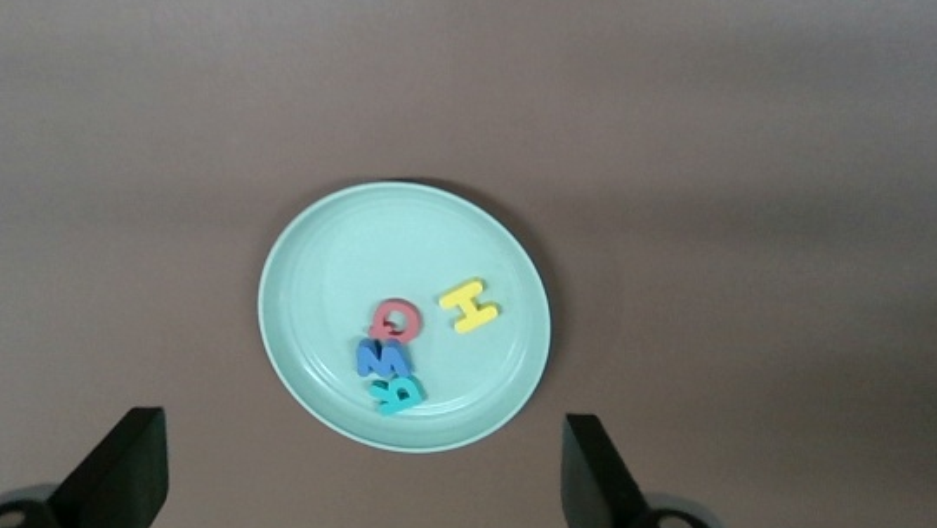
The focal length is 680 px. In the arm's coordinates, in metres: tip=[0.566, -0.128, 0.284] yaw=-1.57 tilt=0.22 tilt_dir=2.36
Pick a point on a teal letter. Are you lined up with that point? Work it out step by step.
Teal letter: at (396, 395)
Going straight down, the gripper lands at: (462, 179)
Offset right in the image ≈ -0.046 m
Offset up in the image ≈ -0.159 m
Image right, in the arm's axes = (cos(yaw), sin(yaw)) = (cos(-1.57), sin(-1.57)) = (0.001, -1.000)
Image up, in the arm's axes = (-sin(yaw), cos(yaw)) = (1.000, 0.001)
Move = offset right × image right + offset up × image up = -0.046 × (0.001, -1.000) + (-0.159) × (1.000, 0.001) = (-0.159, 0.046) m
New position = tip + move = (0.566, -0.128) + (-0.159, 0.046) = (0.407, -0.082) m
Length of the move = √((-0.159)² + 0.046²) = 0.166 m
Lined up (within 0.02 m)? 0.166 ≥ 0.02, so no
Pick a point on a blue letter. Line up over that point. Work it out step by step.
Blue letter: at (382, 362)
Going straight down, the gripper lands at: (462, 179)
Offset right in the image ≈ -0.055 m
Offset up in the image ≈ -0.131 m
Image right, in the arm's axes = (cos(yaw), sin(yaw)) = (cos(-1.57), sin(-1.57)) = (0.001, -1.000)
Image up, in the arm's axes = (-sin(yaw), cos(yaw)) = (1.000, 0.001)
Move = offset right × image right + offset up × image up = -0.055 × (0.001, -1.000) + (-0.131) × (1.000, 0.001) = (-0.131, 0.055) m
New position = tip + move = (0.566, -0.128) + (-0.131, 0.055) = (0.435, -0.073) m
Length of the move = √((-0.131)² + 0.055²) = 0.142 m
Already lined up (within 0.02 m)? 0.142 ≥ 0.02, so no
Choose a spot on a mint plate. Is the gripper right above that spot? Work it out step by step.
Mint plate: at (339, 369)
Going straight down, the gripper lands at: (462, 179)
Offset right in the image ≈ -0.090 m
Offset up in the image ≈ -0.145 m
Image right, in the arm's axes = (cos(yaw), sin(yaw)) = (cos(-1.57), sin(-1.57)) = (0.001, -1.000)
Image up, in the arm's axes = (-sin(yaw), cos(yaw)) = (1.000, 0.001)
Move = offset right × image right + offset up × image up = -0.090 × (0.001, -1.000) + (-0.145) × (1.000, 0.001) = (-0.145, 0.090) m
New position = tip + move = (0.566, -0.128) + (-0.145, 0.090) = (0.421, -0.038) m
Length of the move = √((-0.145)² + 0.090²) = 0.171 m
Lined up (within 0.02 m)? 0.171 ≥ 0.02, so no
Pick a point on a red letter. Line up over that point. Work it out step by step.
Red letter: at (398, 322)
Going straight down, the gripper lands at: (462, 179)
Offset right in the image ≈ -0.044 m
Offset up in the image ≈ -0.104 m
Image right, in the arm's axes = (cos(yaw), sin(yaw)) = (cos(-1.57), sin(-1.57)) = (0.001, -1.000)
Image up, in the arm's axes = (-sin(yaw), cos(yaw)) = (1.000, 0.001)
Move = offset right × image right + offset up × image up = -0.044 × (0.001, -1.000) + (-0.104) × (1.000, 0.001) = (-0.104, 0.044) m
New position = tip + move = (0.566, -0.128) + (-0.104, 0.044) = (0.462, -0.084) m
Length of the move = √((-0.104)² + 0.044²) = 0.113 m
Already lined up (within 0.02 m)? 0.113 ≥ 0.02, so no
